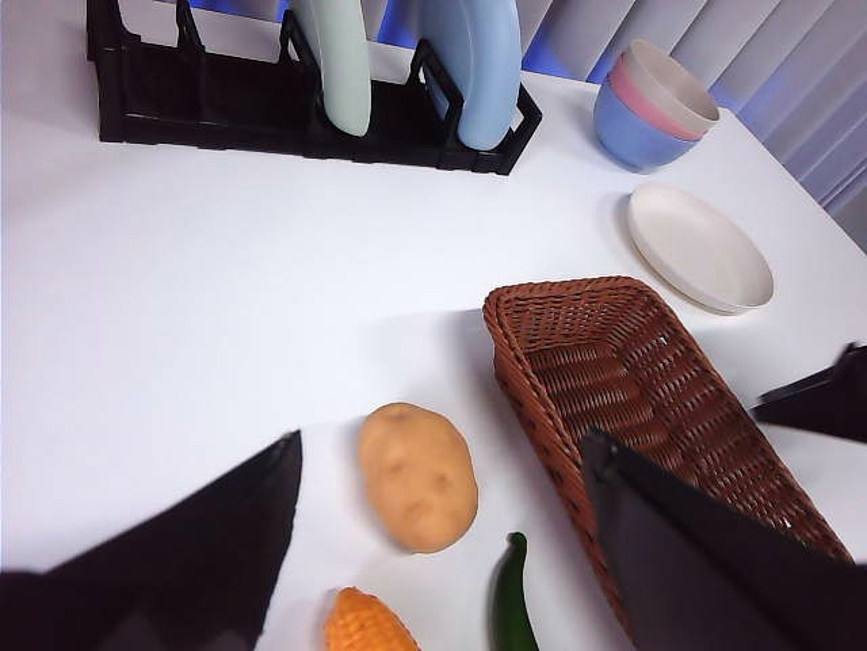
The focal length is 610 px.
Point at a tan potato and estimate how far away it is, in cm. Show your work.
Position in the image: (413, 455)
Edge pixels: (402, 402), (435, 551)
Span in the image = √((435 - 402)² + (551 - 402)²) = 153 px
True span ≈ 8.7 cm
Distance from the camera = focal length × true span / span in the image = 610 × 8.7 / 153 = 34.7 cm
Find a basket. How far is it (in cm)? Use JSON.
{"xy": [594, 351], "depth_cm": 53.6}
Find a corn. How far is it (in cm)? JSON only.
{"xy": [362, 624], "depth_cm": 29.7}
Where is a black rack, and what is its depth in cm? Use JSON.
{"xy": [184, 94], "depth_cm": 52.1}
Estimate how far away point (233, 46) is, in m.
0.631
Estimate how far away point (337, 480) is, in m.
0.386
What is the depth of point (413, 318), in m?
0.498
